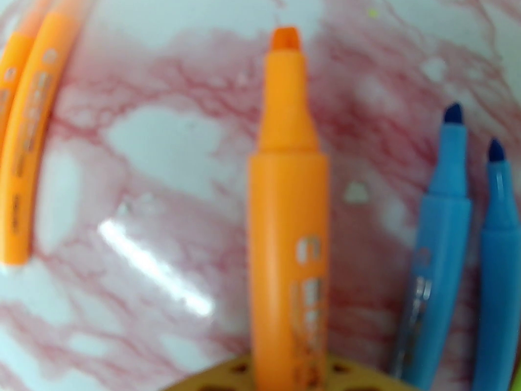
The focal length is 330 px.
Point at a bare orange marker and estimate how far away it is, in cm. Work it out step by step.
Location: (286, 216)
Endpoints: (248, 249), (328, 249)
Size in the image = 328 - 248 = 80 px
Actual size: about 1.5 cm
Depth = focal length * actual size / size in the image = 330 * 1.5 / 80 = 6.2 cm
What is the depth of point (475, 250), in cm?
9.1
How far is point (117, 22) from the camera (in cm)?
8.4
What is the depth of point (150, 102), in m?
0.09
